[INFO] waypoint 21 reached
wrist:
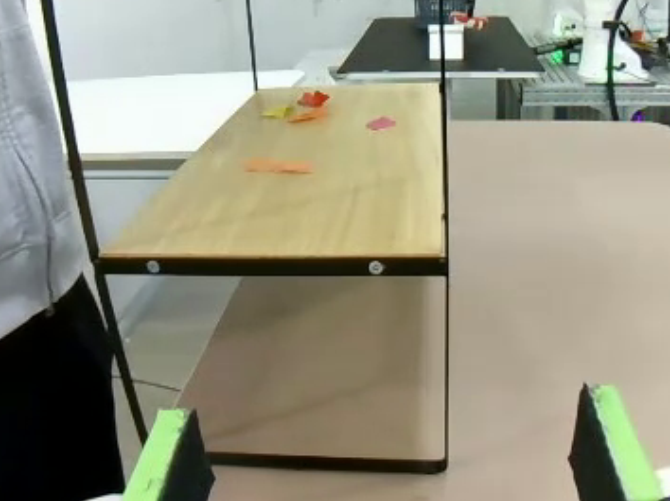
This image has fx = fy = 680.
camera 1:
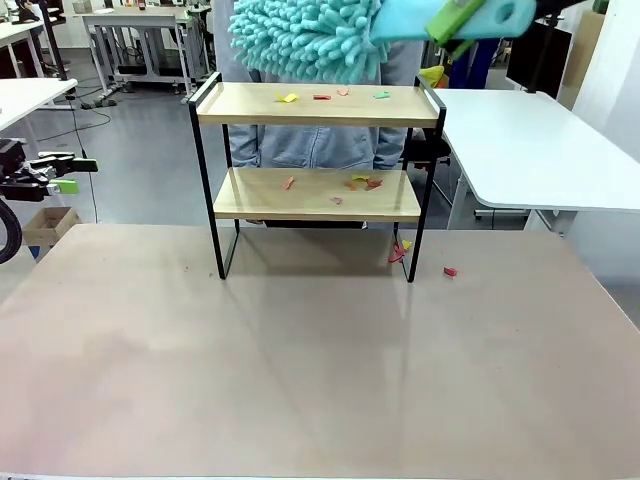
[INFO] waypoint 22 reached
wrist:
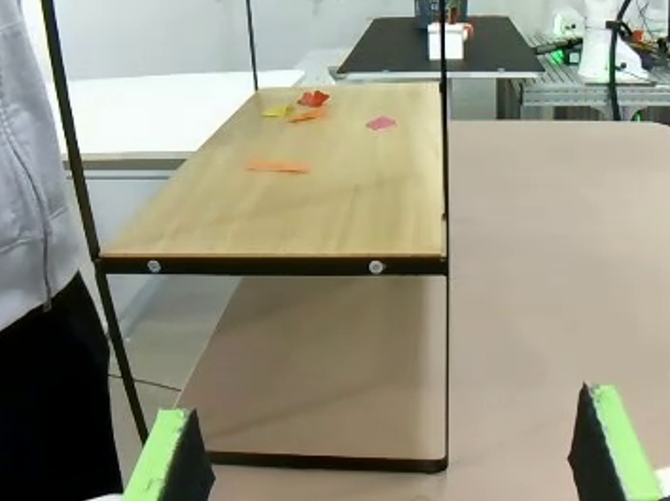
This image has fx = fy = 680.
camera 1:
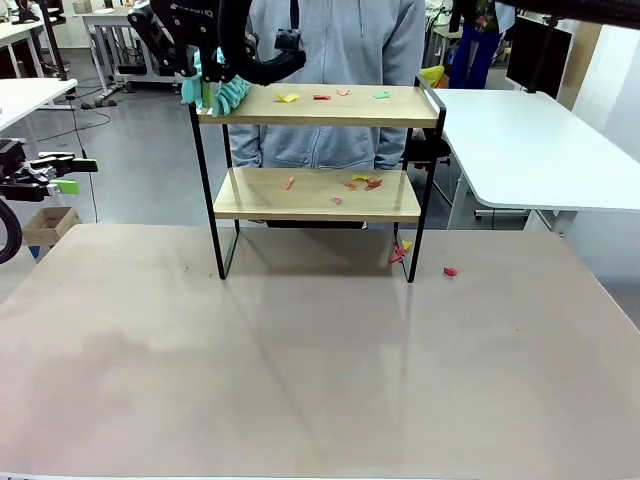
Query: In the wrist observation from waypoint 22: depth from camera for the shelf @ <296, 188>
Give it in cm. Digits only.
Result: 45.2
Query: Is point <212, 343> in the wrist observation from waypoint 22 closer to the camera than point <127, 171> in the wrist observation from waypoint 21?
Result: Yes
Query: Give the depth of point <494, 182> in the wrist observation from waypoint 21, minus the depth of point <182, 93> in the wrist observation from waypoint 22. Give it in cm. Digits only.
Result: -61.6
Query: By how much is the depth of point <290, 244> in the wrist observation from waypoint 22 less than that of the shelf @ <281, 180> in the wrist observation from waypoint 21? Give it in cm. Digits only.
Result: 8.9
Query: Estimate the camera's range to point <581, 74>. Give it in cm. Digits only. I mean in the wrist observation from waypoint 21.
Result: 194.8
